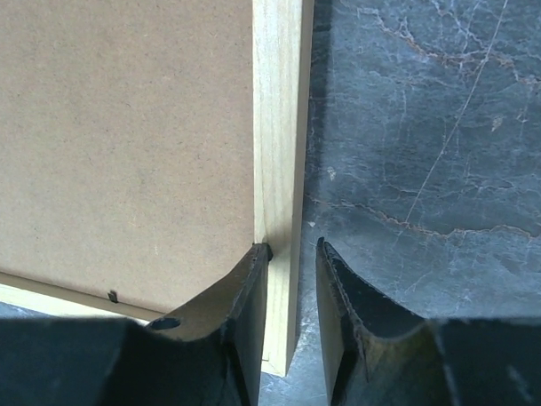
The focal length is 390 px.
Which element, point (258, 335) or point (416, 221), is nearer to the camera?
point (258, 335)

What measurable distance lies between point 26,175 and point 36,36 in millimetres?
72

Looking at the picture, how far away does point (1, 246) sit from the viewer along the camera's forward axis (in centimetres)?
22.9

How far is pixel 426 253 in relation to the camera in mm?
147

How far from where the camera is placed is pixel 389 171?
137 millimetres

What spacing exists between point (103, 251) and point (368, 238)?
135 mm

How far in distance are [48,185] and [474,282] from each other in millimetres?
198

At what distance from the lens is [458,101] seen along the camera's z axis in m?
0.120

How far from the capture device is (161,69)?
14.7cm

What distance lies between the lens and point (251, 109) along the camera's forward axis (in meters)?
0.139

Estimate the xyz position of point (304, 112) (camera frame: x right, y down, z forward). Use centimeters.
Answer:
(1.2, -3.1, 13.3)

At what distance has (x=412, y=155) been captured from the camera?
0.132 m

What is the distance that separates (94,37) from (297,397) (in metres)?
0.199

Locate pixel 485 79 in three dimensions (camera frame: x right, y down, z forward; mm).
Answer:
(67, -38, 114)

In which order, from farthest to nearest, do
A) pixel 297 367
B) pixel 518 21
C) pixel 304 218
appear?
pixel 297 367, pixel 304 218, pixel 518 21

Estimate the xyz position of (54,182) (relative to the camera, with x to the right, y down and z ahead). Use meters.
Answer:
(-0.103, -0.010, 0.191)

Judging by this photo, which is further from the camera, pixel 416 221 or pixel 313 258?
pixel 313 258

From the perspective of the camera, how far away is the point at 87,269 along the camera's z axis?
212 mm

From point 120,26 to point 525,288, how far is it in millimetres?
180

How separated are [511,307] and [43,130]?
0.211 m

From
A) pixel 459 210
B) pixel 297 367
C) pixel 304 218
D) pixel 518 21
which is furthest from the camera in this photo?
pixel 297 367

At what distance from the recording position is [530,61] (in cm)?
10.8

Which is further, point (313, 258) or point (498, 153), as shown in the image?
point (313, 258)
